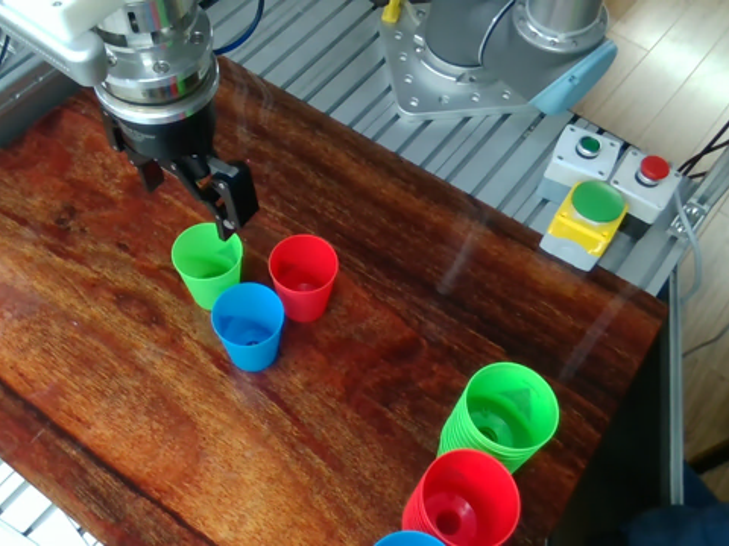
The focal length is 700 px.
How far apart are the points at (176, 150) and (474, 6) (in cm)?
54.8
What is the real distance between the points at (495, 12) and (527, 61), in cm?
8.3
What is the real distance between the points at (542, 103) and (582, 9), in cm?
13.6
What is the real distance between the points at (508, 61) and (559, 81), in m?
0.076
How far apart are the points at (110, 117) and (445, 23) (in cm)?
54.2
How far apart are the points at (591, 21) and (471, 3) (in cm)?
16.5
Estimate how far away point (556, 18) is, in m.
0.799
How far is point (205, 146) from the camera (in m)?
0.543
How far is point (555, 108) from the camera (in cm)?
89.0
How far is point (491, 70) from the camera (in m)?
0.937
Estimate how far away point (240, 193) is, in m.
0.561
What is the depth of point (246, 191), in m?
0.565
